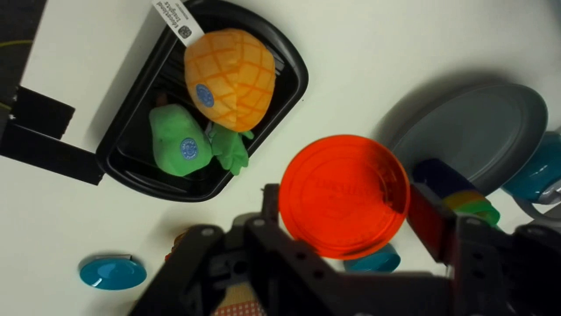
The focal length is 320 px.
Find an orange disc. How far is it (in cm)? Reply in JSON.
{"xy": [338, 193], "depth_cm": 16.7}
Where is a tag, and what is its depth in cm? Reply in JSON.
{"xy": [177, 21], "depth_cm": 27.6}
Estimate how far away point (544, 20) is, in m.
0.403
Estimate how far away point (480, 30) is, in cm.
39.2
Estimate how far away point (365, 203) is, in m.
0.166
